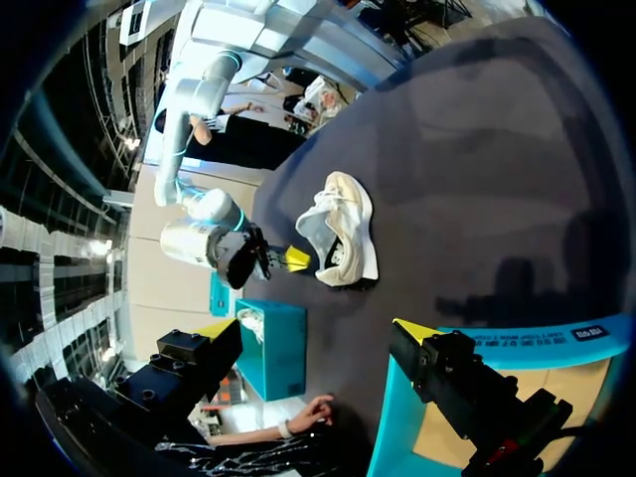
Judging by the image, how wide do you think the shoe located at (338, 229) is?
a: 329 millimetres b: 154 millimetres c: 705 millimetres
b

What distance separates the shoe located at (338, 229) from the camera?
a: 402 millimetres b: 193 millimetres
a

